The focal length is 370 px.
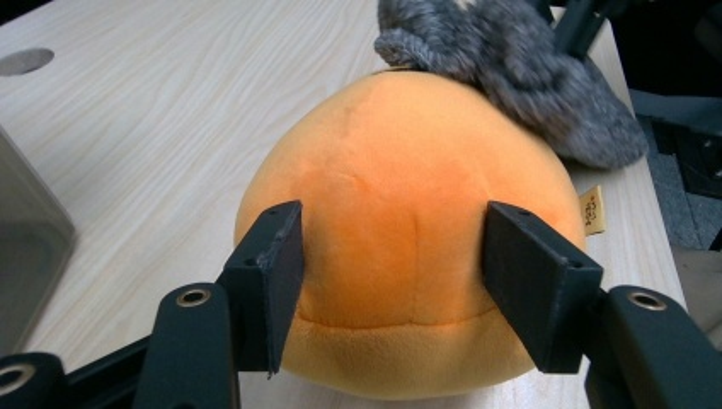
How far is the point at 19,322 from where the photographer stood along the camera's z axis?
0.174 metres

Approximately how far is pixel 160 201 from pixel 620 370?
0.770 ft

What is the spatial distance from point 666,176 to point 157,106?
1.388 meters

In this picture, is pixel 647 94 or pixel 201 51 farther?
pixel 647 94

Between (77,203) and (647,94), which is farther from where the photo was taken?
(647,94)

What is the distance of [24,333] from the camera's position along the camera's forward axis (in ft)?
0.562

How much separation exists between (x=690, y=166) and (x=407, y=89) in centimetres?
143.7

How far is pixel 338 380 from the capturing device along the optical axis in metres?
0.103

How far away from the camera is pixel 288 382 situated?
159mm

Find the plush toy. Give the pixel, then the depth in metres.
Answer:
(409, 171), 0.096 metres

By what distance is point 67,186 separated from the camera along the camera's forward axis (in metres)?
0.235

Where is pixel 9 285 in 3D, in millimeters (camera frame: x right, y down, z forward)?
(-178, 41, 185)

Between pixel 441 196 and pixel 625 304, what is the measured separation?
4.5 centimetres

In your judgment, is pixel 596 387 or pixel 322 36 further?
pixel 322 36

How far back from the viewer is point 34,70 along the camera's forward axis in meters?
0.326

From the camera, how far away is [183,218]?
0.216 meters

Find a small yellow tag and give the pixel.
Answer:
(593,208)

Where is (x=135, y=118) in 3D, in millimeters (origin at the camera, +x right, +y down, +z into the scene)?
(-171, -65, 278)

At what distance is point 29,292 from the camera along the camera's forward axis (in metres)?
0.184
